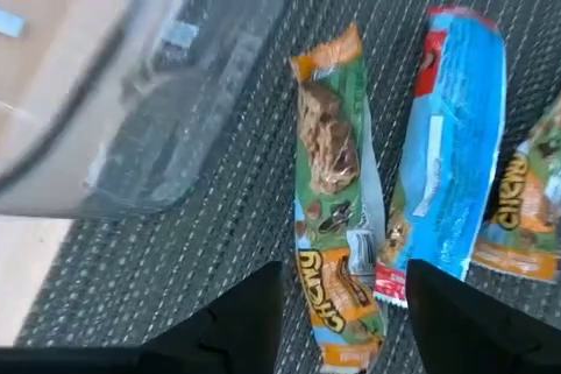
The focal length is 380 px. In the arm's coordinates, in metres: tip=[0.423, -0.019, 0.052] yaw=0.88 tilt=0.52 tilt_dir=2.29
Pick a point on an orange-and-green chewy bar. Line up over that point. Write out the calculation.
Orange-and-green chewy bar: at (334, 262)
Spot straight below the gripper: (331, 278)
Offset right in the image ≈ 0.001 m
Offset up in the image ≈ 0.006 m
Image right, in the arm's axes = (cos(yaw), sin(yaw)) = (cos(0.88), sin(0.88)) = (0.637, 0.771)
Image up, in the arm's axes = (-sin(yaw), cos(yaw)) = (-0.771, 0.637)
Move = offset right × image right + offset up × image up = 0.001 × (0.637, 0.771) + 0.006 × (-0.771, 0.637) = (-0.004, 0.005) m
Target = tip + move = (0.423, -0.019) + (-0.004, 0.005) = (0.419, -0.014) m
Length of the move = √((-0.004)² + 0.005²) = 0.006 m
Lined up already (within 0.02 m)? 0.006 < 0.02, so yes
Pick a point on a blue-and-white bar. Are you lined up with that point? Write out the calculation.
Blue-and-white bar: at (451, 153)
Spot straight below the gripper: (331, 278)
Offset right in the image ≈ 0.048 m
Offset up in the image ≈ 0.050 m
Image right, in the arm's axes = (cos(yaw), sin(yaw)) = (cos(0.88), sin(0.88)) = (0.637, 0.771)
Image up, in the arm's axes = (-sin(yaw), cos(yaw)) = (-0.771, 0.637)
Move = offset right × image right + offset up × image up = 0.048 × (0.637, 0.771) + 0.050 × (-0.771, 0.637) = (-0.008, 0.069) m
Target = tip + move = (0.423, -0.019) + (-0.008, 0.069) = (0.415, 0.050) m
Length of the move = √((-0.008)² + 0.069²) = 0.069 m
Lined up (within 0.02 m)? 0.069 ≥ 0.02, so no
